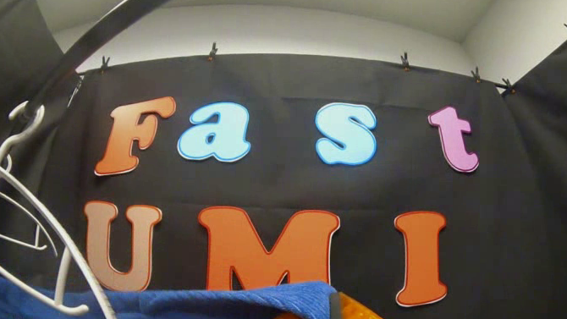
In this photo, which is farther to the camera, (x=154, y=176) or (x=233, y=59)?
(x=233, y=59)

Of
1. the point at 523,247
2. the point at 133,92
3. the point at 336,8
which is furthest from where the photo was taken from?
the point at 336,8

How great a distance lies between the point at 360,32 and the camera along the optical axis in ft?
5.559

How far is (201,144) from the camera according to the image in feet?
2.679

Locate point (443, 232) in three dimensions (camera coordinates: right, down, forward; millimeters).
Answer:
(465, 240, 672)

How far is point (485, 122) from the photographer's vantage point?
87.0 centimetres

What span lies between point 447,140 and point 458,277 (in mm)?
529

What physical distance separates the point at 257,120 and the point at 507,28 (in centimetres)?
198.5

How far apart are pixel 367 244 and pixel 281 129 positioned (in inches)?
18.33

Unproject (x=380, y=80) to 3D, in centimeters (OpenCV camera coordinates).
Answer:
(37.0, -35.8, 97.9)

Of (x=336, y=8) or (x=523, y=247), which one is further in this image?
(x=336, y=8)

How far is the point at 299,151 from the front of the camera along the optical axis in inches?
31.63

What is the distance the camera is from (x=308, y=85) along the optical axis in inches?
37.56

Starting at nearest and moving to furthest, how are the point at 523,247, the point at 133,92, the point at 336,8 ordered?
the point at 523,247 → the point at 133,92 → the point at 336,8

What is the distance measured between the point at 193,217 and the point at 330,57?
2.815 feet

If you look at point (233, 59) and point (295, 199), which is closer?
point (295, 199)

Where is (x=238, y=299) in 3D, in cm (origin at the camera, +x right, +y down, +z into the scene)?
(-2.5, 7.8, 11.8)

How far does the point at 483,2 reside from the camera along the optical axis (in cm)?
135.3

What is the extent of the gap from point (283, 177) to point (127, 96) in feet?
2.416

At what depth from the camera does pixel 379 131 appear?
2.783 feet

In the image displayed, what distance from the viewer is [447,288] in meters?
0.588

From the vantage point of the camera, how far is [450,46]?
1749mm

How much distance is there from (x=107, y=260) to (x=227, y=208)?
41.3 cm
